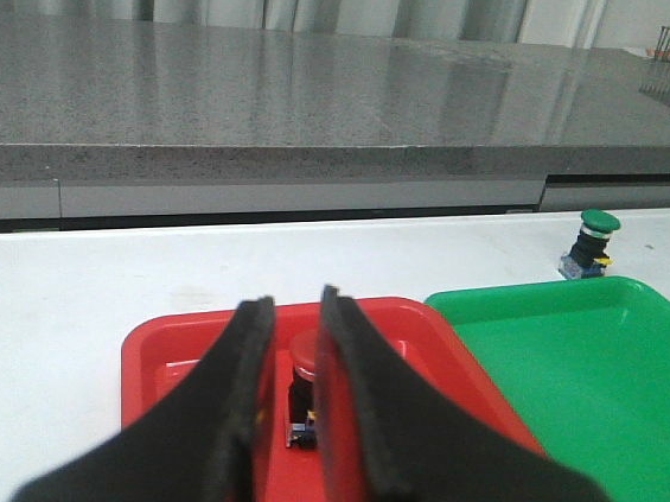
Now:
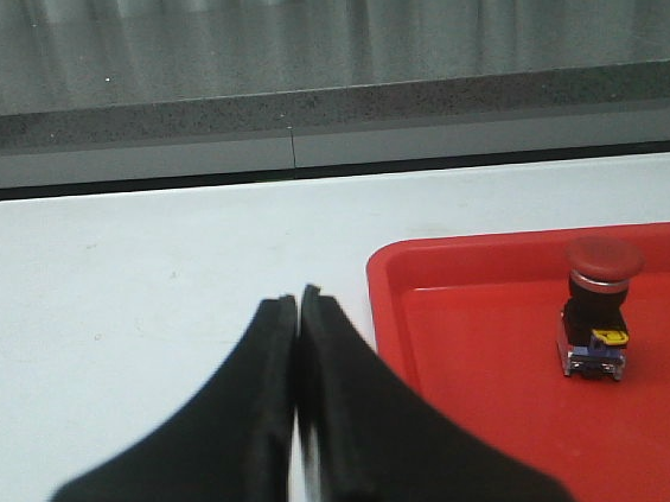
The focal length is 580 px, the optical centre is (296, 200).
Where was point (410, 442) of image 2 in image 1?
on the gripper
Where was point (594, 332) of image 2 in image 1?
[308, 412]
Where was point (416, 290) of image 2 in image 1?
[169, 365]
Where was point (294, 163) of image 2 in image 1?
[60, 212]
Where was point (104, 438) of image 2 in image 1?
out of view
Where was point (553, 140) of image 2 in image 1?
[307, 203]
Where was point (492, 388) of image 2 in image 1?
hidden
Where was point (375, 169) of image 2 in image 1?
[146, 221]
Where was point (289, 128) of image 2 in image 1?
[56, 180]
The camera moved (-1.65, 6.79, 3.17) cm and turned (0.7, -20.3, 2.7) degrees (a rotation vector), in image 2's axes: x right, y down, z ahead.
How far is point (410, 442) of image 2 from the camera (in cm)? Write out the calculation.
Match in image 1: it moves with the camera, so can't triangulate
Depth ~ 6.7 cm
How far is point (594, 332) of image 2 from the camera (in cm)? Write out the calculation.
Match in image 1: (308, 412)
Lens distortion: small
Corrected for the turn = (308, 412) rotated by (-0.7, 20.3, -2.7) degrees = (536, 431)
Parallax in y = 431 - 332 = 99 px
Pixels from centre = 431 - 200 = 231 px
Depth = (focal length * move down - pixels from centre * move ahead) / parallax = (580 * 6.79 - 231 * 3.17) / 99 = (3938.2 - 732.27) / 99 = 3205.93 / 99 = 32.4 cm
